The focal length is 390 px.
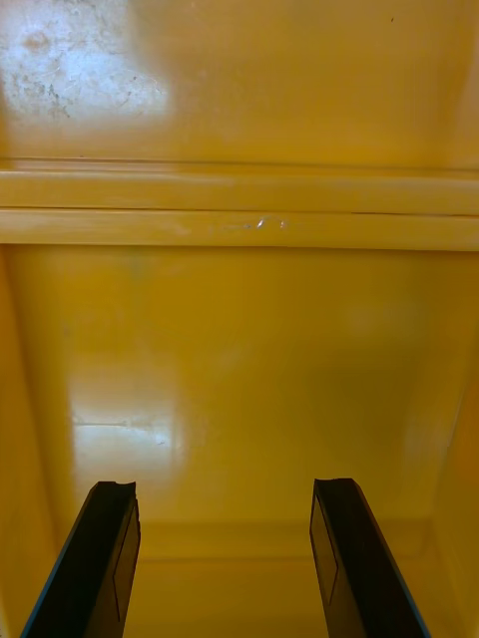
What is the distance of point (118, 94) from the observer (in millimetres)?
207

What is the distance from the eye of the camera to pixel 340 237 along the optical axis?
6.69 inches

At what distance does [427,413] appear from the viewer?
27.8cm

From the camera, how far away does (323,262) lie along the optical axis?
240 mm

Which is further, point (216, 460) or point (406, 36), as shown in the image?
point (216, 460)

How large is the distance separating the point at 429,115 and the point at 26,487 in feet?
1.131

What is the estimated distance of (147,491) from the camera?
0.297m

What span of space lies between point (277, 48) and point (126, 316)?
0.569 ft

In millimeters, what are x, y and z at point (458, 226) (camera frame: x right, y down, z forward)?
(99, -36, 169)

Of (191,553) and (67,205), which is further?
(191,553)

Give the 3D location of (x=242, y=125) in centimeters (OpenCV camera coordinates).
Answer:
(0.7, -10.1, 21.3)

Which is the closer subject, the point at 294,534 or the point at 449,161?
the point at 449,161

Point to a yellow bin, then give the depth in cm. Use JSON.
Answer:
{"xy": [240, 348], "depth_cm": 25.8}

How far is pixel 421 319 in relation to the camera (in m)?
0.254

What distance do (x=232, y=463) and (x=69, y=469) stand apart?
0.397 ft

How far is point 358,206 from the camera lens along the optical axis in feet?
0.543

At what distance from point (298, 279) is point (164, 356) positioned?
0.100 m

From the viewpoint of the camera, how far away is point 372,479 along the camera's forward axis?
29.7 centimetres
